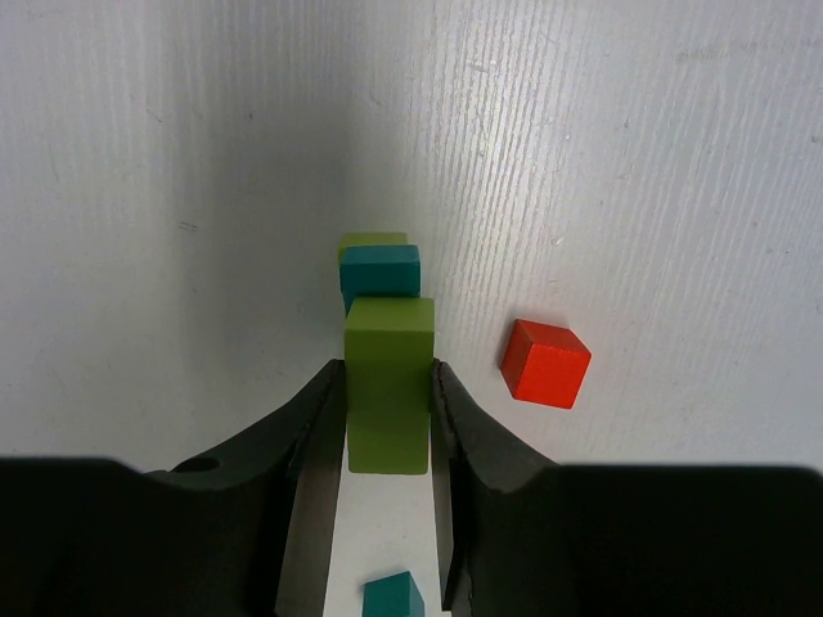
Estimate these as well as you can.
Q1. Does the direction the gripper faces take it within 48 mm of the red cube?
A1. No

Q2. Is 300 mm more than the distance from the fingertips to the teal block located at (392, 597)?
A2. Yes

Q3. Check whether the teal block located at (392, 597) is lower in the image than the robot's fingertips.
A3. Yes

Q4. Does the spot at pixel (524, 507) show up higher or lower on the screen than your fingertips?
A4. Lower

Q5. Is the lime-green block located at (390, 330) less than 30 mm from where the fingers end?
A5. Yes

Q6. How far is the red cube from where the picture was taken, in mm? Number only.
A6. 193

